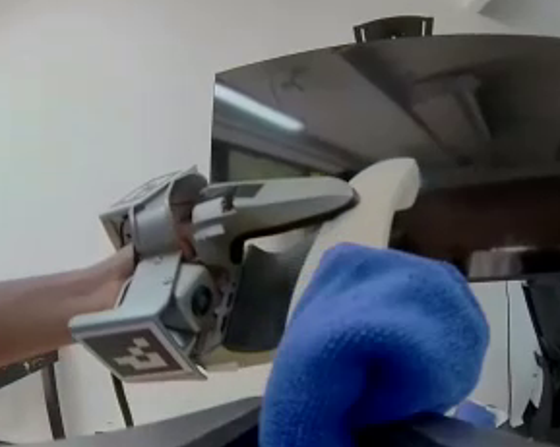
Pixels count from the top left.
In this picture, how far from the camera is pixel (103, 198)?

123.6 centimetres

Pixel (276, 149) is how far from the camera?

83.1 centimetres

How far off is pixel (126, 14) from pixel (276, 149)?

139.6 centimetres

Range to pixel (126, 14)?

139.7 centimetres

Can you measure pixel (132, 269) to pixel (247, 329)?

8.5 centimetres

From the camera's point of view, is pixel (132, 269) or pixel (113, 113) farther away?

pixel (113, 113)

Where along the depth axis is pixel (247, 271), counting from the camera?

21.7 centimetres

